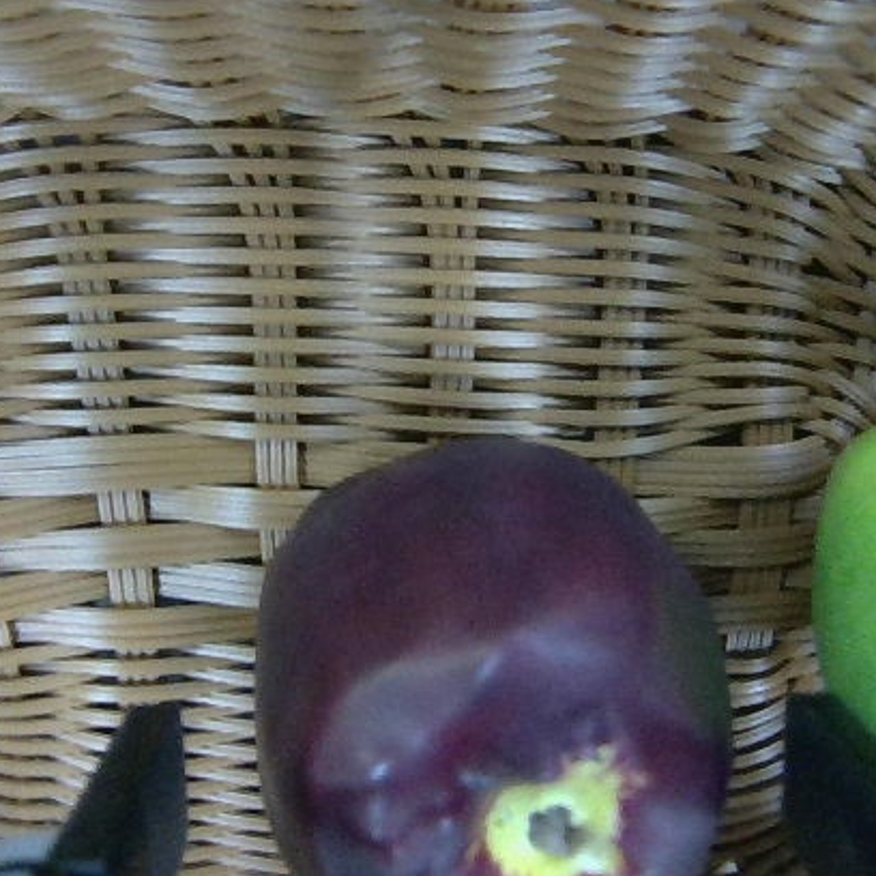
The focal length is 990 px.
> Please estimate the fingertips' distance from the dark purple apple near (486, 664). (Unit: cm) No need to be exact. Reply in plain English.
The fingertips are 4 centimetres from the dark purple apple near (486, 664).
